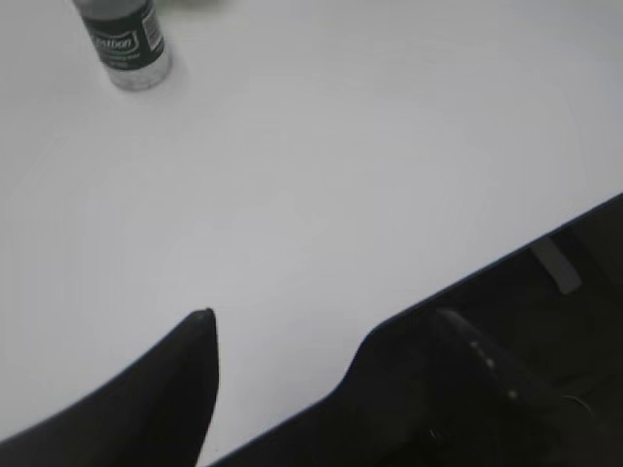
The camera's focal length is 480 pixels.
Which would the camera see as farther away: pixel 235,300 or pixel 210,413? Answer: I think pixel 235,300.
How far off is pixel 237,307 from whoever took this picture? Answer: Maybe 342 mm.
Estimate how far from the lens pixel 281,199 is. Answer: Roughly 387 mm from the viewpoint.
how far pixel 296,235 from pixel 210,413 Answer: Close to 260 mm.
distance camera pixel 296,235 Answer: I'd estimate 372 mm.
